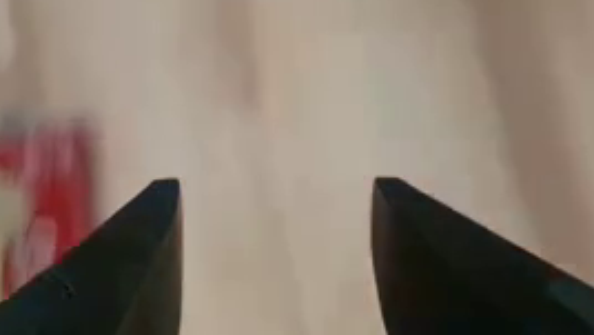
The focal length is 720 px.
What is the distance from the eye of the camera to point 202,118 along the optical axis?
387 millimetres

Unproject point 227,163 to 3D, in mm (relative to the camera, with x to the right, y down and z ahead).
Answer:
(-38, -3, 383)

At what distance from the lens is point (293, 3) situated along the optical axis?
384mm

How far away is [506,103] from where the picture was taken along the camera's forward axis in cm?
36.2

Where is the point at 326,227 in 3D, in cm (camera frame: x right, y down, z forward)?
(1.4, 2.9, 37.2)

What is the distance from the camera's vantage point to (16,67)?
40.9cm

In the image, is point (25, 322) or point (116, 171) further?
point (116, 171)

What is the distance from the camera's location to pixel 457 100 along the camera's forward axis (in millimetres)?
366

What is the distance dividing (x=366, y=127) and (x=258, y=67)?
6.6cm

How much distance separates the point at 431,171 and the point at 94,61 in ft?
0.64

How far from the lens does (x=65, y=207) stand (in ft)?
1.26

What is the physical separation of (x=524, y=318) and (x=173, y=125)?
0.33m

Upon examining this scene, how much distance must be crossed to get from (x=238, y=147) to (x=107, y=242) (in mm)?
303

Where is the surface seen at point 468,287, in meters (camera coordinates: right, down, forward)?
(0.017, 0.012, 0.078)

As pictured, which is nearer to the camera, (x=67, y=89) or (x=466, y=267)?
(x=466, y=267)

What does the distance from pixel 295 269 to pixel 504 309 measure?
0.998ft

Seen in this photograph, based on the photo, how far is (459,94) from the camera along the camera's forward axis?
0.37m

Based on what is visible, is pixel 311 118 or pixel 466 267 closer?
pixel 466 267

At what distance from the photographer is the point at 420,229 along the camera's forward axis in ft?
0.30

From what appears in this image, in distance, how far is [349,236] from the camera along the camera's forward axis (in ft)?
1.21
